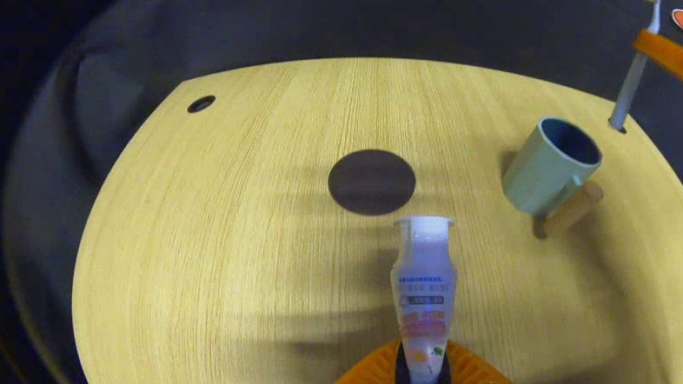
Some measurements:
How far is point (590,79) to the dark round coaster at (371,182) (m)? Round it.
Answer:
0.65
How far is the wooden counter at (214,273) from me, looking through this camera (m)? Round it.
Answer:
0.22
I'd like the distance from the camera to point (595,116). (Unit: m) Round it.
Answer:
0.39
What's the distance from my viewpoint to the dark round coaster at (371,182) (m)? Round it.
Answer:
0.27
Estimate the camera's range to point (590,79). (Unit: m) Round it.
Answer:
0.42
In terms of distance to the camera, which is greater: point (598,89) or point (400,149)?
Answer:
point (598,89)
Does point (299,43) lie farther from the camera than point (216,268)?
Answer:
Yes
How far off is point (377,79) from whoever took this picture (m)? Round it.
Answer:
0.42
